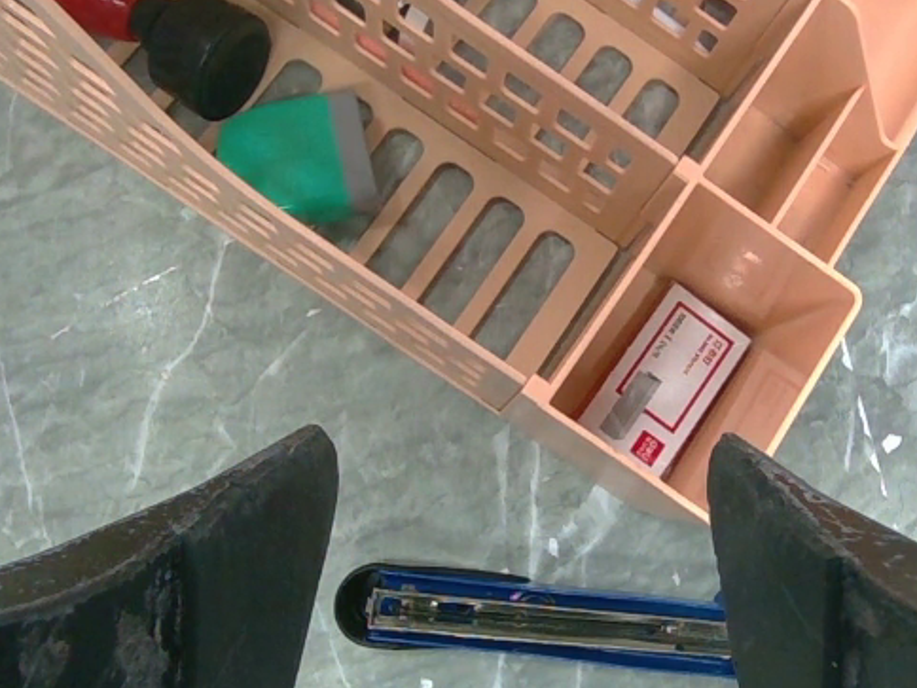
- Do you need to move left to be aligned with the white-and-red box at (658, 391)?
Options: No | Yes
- No
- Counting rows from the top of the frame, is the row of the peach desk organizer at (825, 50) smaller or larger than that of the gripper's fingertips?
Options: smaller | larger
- smaller
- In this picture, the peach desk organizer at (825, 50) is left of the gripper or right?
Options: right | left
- right
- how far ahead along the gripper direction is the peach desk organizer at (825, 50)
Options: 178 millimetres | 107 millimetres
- 178 millimetres
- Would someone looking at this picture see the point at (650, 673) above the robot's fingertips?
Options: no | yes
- no
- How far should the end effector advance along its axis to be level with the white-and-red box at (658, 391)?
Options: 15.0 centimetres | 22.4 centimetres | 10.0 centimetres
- 10.0 centimetres
